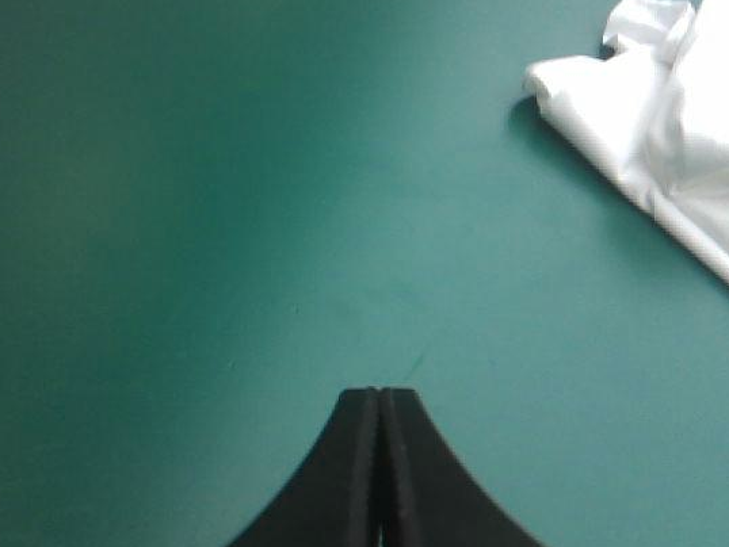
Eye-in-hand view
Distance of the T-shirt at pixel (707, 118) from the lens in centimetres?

37.5

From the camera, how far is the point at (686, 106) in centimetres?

37.9

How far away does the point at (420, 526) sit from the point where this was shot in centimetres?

7.7

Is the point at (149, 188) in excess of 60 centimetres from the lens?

nope

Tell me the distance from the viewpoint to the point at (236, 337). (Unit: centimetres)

32.4

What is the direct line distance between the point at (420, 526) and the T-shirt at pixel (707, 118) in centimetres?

37.0

